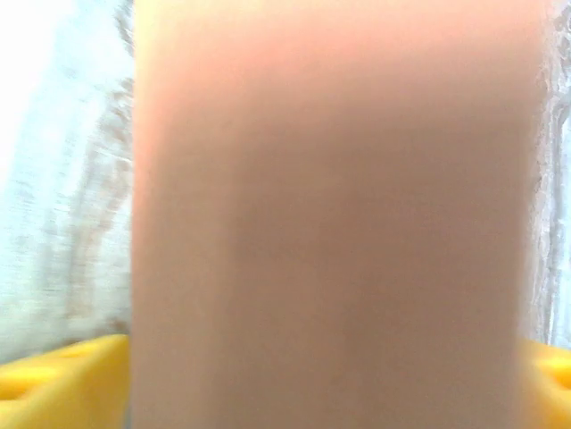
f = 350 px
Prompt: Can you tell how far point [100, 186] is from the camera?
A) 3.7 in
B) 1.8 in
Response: A

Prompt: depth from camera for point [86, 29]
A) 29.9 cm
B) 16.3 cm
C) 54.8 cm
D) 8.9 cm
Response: D

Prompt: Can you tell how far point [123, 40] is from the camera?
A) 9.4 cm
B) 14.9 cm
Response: A

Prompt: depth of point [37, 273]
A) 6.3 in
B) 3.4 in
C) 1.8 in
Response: B

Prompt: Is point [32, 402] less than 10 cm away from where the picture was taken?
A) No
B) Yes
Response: B

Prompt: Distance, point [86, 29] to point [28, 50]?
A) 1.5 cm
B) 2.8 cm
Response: A

